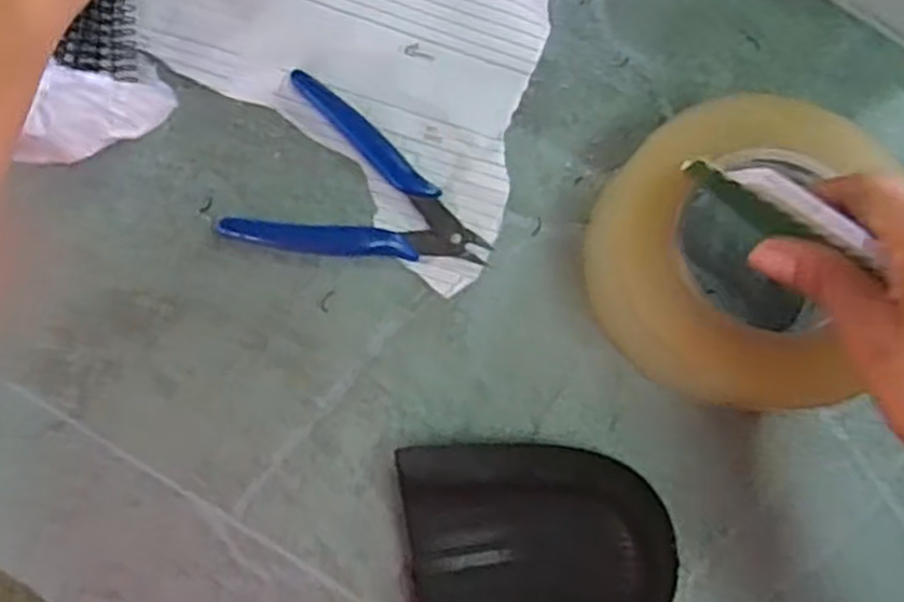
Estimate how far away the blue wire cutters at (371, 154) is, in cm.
39.8
